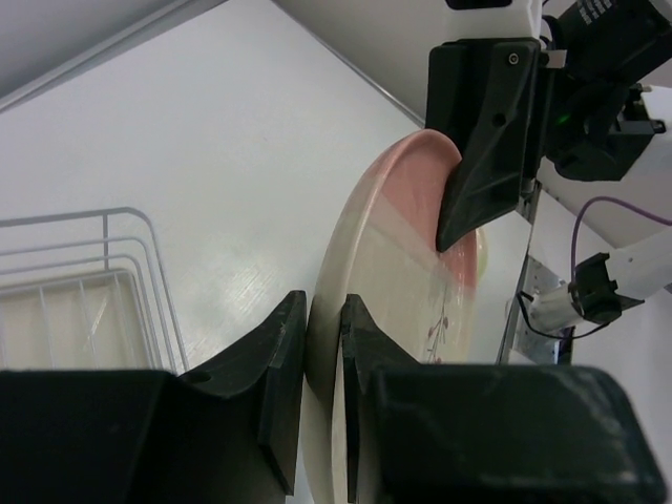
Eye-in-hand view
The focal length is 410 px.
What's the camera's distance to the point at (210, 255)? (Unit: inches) 19.4
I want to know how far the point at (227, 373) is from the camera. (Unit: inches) 3.0
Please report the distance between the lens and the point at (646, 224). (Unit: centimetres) 83.1
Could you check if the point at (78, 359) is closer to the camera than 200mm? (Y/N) N
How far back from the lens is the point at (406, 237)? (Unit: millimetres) 223
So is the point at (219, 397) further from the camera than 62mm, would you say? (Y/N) N
